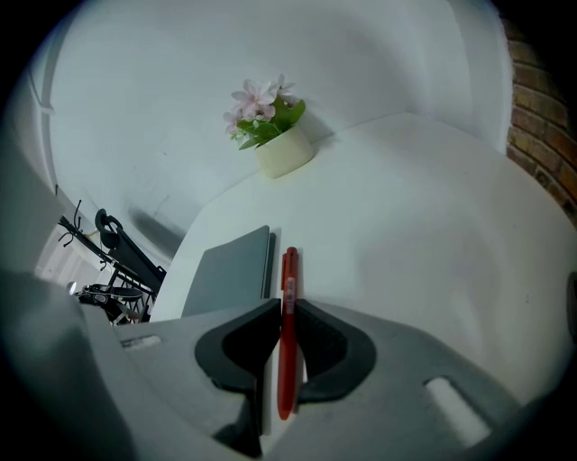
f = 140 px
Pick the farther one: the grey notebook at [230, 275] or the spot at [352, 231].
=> The grey notebook at [230, 275]
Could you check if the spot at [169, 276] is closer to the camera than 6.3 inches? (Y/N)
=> N
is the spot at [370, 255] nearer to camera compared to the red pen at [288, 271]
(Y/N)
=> Y
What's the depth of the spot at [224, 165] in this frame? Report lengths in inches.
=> 16.3 inches
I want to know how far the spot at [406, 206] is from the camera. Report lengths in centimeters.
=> 11.6 centimeters
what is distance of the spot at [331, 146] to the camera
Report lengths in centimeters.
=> 28.6 centimeters
